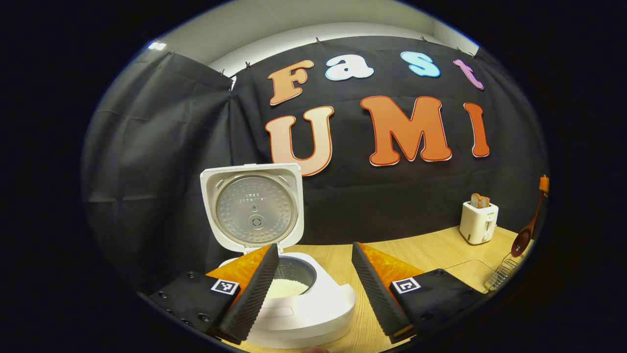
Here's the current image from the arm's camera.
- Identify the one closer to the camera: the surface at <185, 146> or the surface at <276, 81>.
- the surface at <185, 146>
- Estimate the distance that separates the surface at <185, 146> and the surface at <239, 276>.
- 0.791 m
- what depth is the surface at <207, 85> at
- 0.726 m
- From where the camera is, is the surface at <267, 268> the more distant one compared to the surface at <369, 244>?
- nope
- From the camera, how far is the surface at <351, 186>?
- 0.608 m
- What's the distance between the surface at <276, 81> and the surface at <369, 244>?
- 1.120 m
